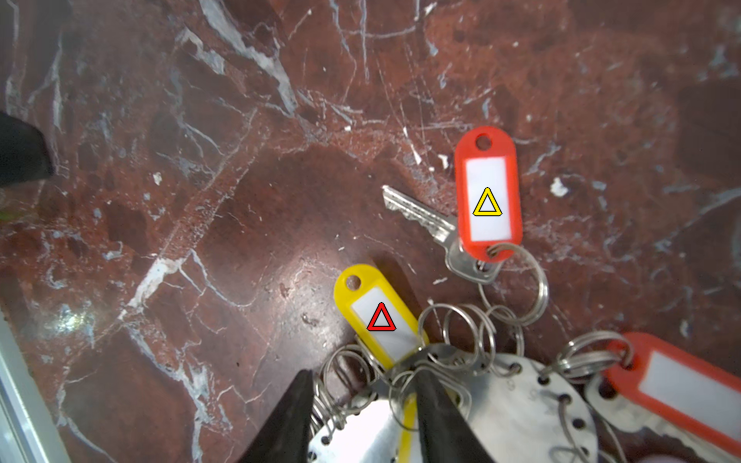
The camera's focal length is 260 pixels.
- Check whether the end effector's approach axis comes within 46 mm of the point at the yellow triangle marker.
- Nope.
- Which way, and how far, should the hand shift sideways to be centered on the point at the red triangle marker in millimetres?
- 9 mm right.
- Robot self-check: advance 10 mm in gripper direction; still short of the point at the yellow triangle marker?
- Yep.
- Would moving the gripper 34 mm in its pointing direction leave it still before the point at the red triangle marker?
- Nope.
